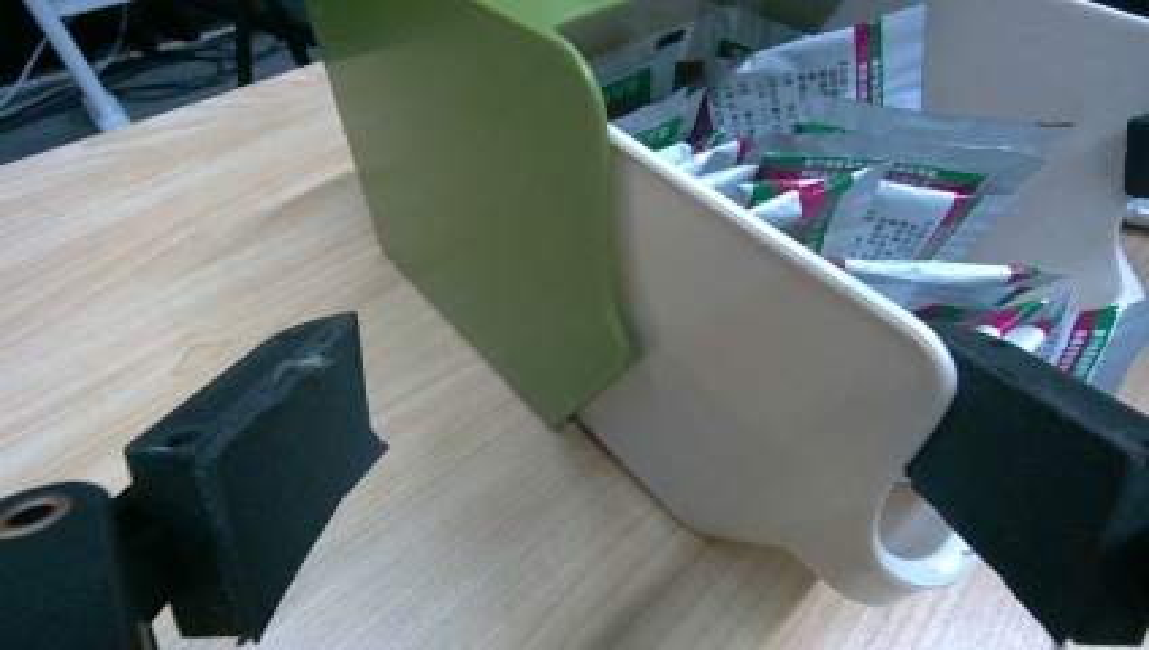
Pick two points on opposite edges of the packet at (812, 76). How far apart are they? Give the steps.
True size: about 6.3 cm
Endpoints: (709, 96), (922, 56)
Apparent size = sqrt((922 - 709)^2 + (96 - 56)^2) = 217 px
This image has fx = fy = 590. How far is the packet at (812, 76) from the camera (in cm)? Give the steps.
Distance from the camera = focal length * true size / apparent size = 590 * 6.3 / 217 = 17.1 cm
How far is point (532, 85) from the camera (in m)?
0.11
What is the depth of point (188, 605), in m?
0.06
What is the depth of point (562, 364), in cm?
16.0
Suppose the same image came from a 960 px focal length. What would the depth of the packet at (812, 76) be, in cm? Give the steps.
Distance from the camera = focal length * true size / apparent size = 960 * 6.3 / 217 = 27.9 cm
